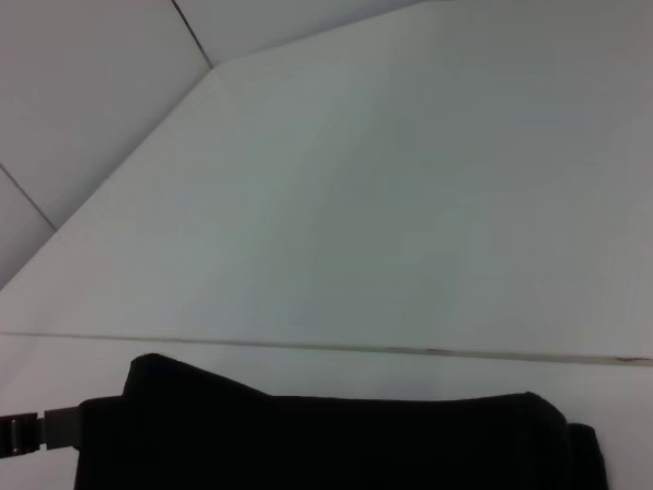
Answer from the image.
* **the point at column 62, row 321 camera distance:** 26 inches
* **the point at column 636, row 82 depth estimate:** 21 inches
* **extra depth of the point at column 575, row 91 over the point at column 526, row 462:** 11 inches
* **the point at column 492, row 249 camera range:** 18 inches
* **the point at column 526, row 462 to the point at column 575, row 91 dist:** 15 inches
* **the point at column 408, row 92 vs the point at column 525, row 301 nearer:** the point at column 525, row 301
